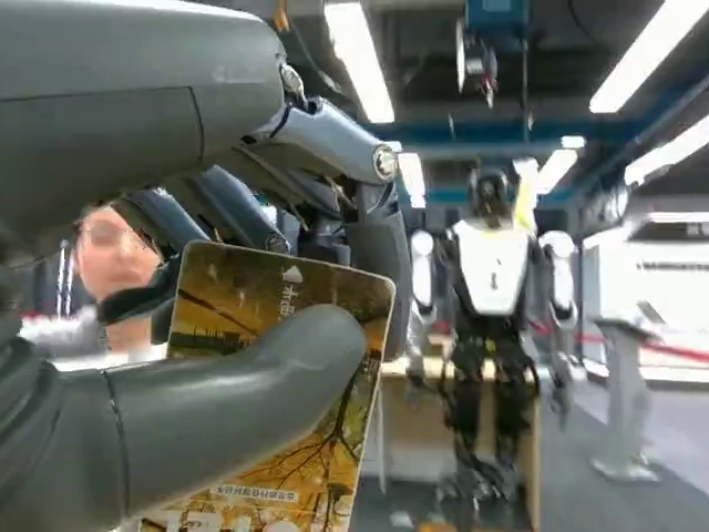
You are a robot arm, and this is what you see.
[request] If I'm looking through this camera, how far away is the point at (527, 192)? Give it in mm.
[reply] Looks like 1837 millimeters.
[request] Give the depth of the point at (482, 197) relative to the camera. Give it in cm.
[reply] I'd estimate 185.4 centimeters.
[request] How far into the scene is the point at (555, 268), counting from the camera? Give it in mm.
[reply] About 1808 millimeters from the camera.
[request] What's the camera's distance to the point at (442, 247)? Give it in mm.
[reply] Close to 1906 millimeters.
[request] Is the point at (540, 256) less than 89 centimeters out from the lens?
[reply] no
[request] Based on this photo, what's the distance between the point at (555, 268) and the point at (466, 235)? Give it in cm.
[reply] They're about 35.7 centimeters apart.
